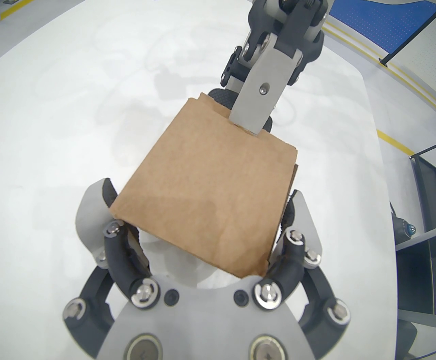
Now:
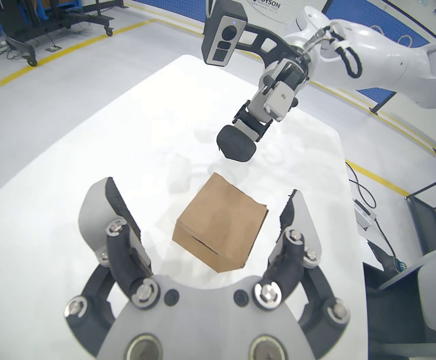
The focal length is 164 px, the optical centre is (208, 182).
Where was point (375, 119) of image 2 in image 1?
[384, 72]
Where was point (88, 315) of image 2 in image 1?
on the gripper
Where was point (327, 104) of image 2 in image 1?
[334, 52]
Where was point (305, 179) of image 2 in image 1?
[324, 131]
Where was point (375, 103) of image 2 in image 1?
[385, 53]
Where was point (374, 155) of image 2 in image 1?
[381, 111]
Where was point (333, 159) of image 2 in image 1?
[356, 107]
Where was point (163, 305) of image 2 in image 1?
on the gripper
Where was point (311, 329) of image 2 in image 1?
on the gripper
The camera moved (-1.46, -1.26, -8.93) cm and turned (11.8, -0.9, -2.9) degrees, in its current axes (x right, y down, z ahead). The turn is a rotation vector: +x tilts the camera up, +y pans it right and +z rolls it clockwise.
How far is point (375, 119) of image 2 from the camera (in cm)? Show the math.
Match in image 1: (384, 72)
Lens distortion: too large to triangulate
Depth by eye ~ 228.8 cm
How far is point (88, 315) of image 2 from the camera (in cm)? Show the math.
Match in image 1: it moves with the camera, so can't triangulate
Depth by eye ~ 5.6 cm
